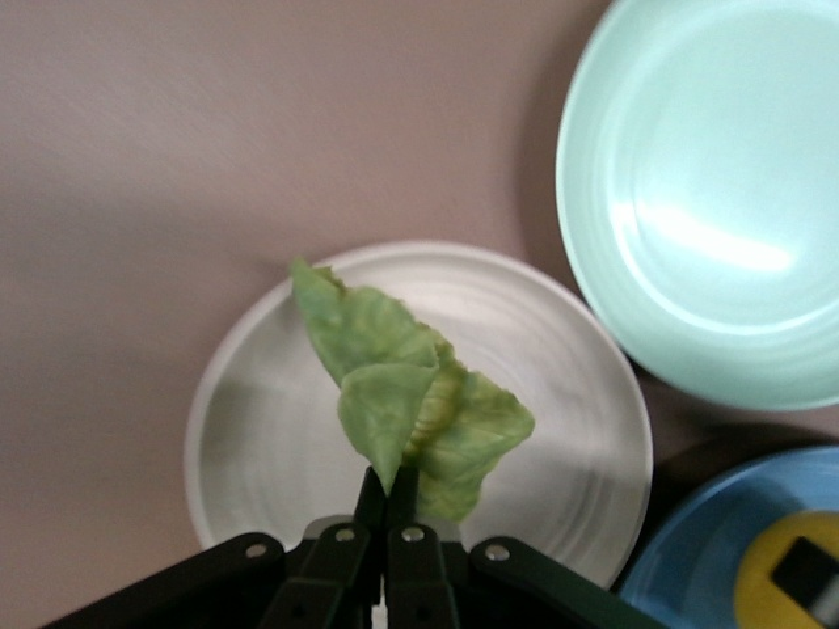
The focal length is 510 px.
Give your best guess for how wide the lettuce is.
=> 4.0 cm
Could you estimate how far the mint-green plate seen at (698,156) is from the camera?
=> 21.6 cm
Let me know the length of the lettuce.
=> 7.5 cm
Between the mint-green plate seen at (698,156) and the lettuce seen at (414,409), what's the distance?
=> 16.9 cm
